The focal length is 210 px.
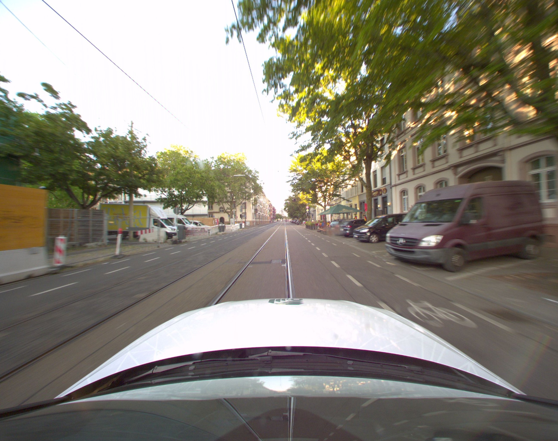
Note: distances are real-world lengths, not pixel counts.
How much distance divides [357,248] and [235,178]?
4952 centimetres

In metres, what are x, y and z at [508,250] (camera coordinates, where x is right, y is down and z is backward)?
(7.02, 0.97, -6.50)

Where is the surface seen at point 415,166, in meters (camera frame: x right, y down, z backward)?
(10.51, -4.07, -16.51)

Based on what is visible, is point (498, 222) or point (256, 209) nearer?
point (498, 222)

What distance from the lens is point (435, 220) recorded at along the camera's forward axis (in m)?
6.33

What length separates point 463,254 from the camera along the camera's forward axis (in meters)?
6.05

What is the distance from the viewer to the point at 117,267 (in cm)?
812

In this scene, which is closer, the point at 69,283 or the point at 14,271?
the point at 69,283

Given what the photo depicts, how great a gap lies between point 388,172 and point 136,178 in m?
22.9

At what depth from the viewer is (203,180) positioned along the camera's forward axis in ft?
87.8

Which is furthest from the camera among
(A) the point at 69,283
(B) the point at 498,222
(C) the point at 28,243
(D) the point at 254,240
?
(D) the point at 254,240

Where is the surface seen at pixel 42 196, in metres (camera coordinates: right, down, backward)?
(-8.52, -0.78, -7.41)

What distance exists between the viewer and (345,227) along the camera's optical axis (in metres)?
16.4

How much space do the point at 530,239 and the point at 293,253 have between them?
8.10 m

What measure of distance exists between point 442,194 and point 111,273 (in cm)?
1132

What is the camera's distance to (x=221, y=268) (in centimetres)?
686

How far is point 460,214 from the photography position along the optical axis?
5.99 metres

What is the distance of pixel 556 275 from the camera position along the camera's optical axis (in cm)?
450

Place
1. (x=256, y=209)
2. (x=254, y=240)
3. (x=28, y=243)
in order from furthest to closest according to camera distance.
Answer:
(x=256, y=209) > (x=254, y=240) > (x=28, y=243)

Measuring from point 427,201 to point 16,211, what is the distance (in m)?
13.5

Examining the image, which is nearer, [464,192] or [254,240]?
[464,192]

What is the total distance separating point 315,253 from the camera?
9542mm

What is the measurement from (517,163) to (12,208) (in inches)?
766
